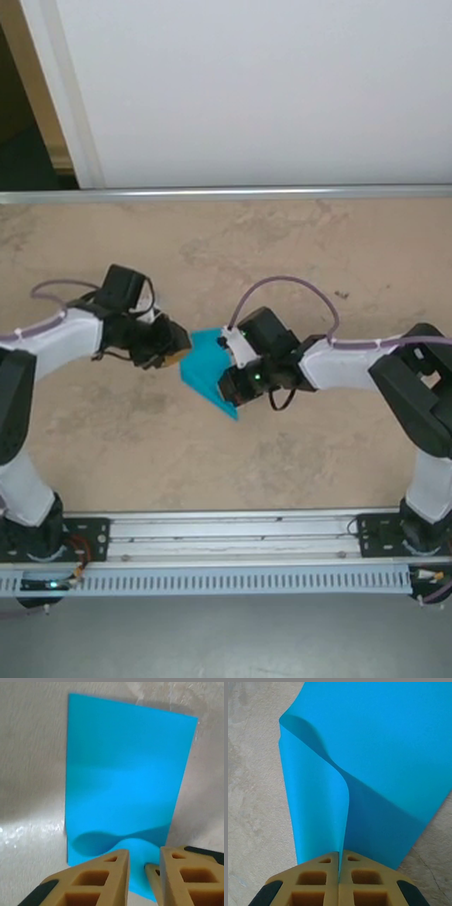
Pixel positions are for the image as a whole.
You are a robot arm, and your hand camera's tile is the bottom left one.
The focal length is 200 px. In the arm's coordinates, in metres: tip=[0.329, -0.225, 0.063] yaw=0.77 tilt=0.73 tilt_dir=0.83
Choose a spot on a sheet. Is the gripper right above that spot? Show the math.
Sheet: at (128, 766)
Going straight down, the gripper lands at: (94, 815)
Offset right in the picture ≈ 0.026 m
Offset up in the picture ≈ 0.029 m
Picture right, in the arm's axes = (cos(yaw), sin(yaw)) = (cos(0.77), sin(0.77)) = (0.718, 0.696)
Picture up, in the arm's axes = (-sin(yaw), cos(yaw)) = (-0.696, 0.718)
Move = offset right * picture right + offset up * picture up = 0.026 * (0.718, 0.696) + 0.029 * (-0.696, 0.718) = (-0.002, 0.039) m
Target = tip + move = (0.329, -0.225) + (-0.002, 0.039) = (0.327, -0.186) m
Length of the move = sqrt((-0.002)^2 + 0.039^2) = 0.039 m
Lined up (within 0.02 m)? 0.039 >= 0.02, so no
